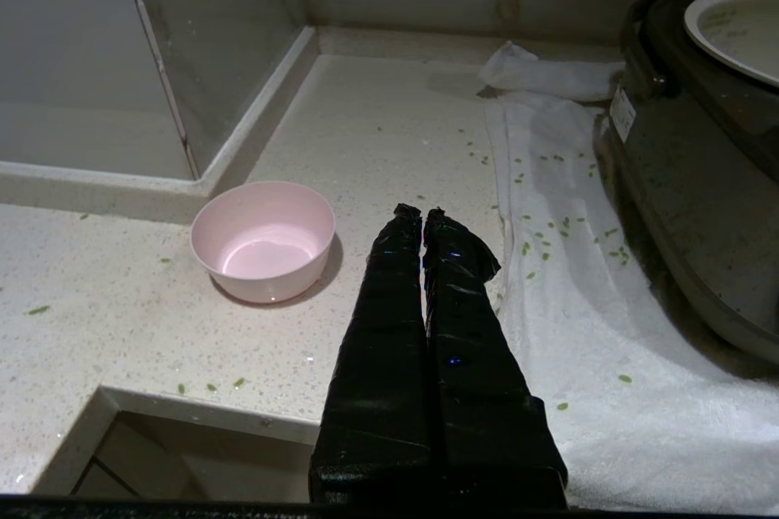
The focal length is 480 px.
- is the pink bowl seen at (264, 228) thinner than 20 cm across
(Y/N)
- Y.
- dist the white towel seen at (693, 427) to the pink bowl seen at (264, 228)?
- They're about 37.0 cm apart.
- For this photo, is the pink bowl seen at (264, 228) or the white towel seen at (693, 427) closer to the camera?
- It's the white towel.
